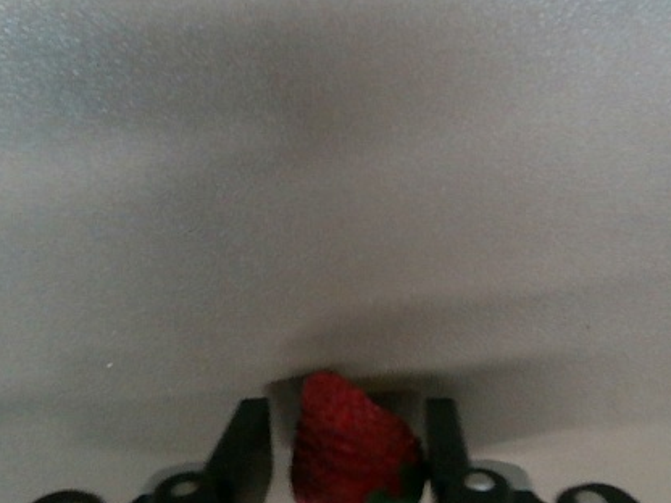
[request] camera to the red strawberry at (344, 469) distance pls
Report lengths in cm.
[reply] 13.8
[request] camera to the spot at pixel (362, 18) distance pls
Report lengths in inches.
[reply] 4.8
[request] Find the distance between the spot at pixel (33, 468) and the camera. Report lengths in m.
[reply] 0.179
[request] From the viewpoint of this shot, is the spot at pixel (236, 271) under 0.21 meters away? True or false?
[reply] true
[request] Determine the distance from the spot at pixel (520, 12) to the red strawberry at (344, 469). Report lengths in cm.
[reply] 10.3
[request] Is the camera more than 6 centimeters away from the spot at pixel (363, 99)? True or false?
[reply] true
